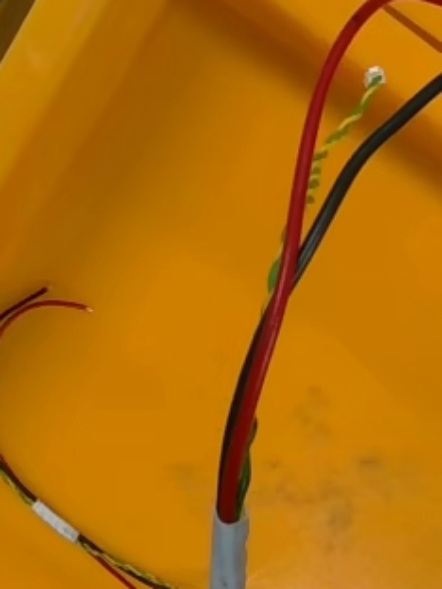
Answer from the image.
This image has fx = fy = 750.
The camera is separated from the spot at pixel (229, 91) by 0.261 meters.
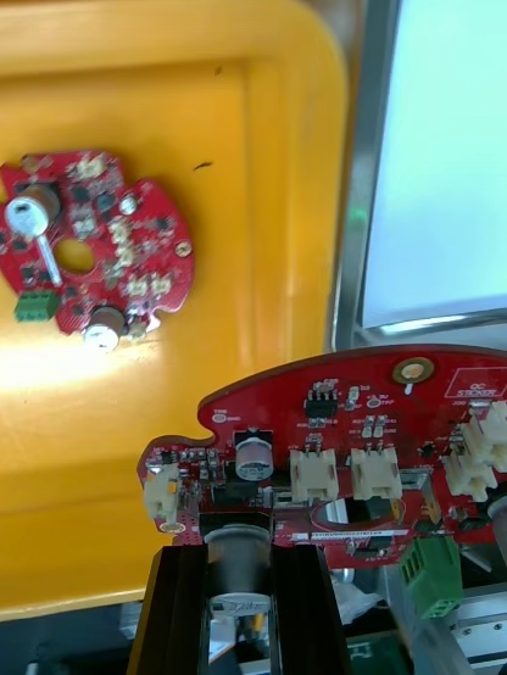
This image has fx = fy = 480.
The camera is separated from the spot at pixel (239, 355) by 0.272 meters.
